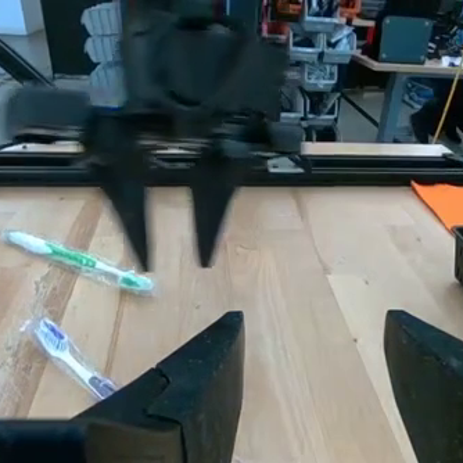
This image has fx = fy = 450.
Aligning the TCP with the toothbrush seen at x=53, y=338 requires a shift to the left.
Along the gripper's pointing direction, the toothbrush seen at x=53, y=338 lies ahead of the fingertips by 20.0 cm.
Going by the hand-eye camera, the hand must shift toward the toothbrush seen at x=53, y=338 down.
